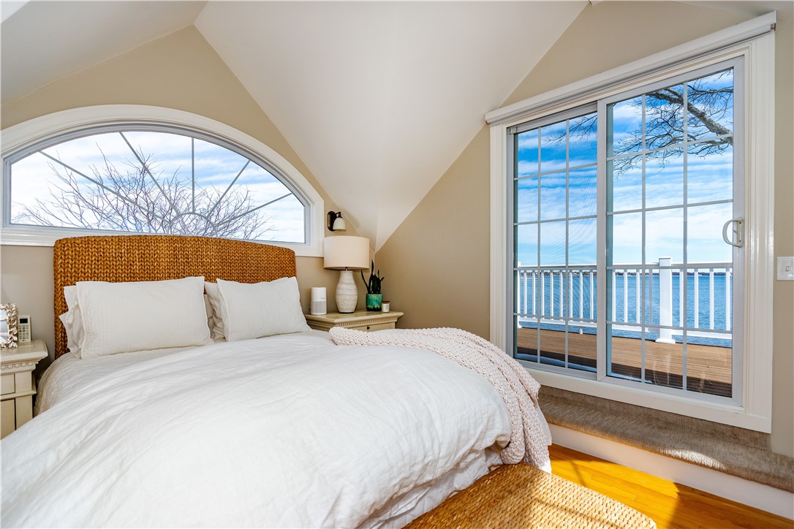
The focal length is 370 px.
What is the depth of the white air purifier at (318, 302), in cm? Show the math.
Edge pixels: (318, 286), (318, 315)
Physical span ≈ 26.2 cm
Apparent span = 315 − 286 = 29 px
Distance = focal length × physical span / apparent span = 370 × 26.2 / 29 = 334.3 cm
